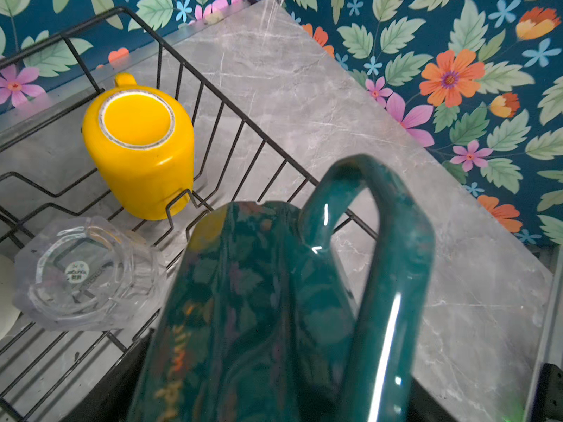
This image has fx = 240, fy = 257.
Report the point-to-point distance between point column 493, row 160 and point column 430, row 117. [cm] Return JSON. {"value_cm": 13.1}
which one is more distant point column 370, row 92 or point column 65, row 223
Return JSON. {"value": "point column 370, row 92"}
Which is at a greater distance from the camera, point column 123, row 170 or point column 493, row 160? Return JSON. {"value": "point column 493, row 160"}
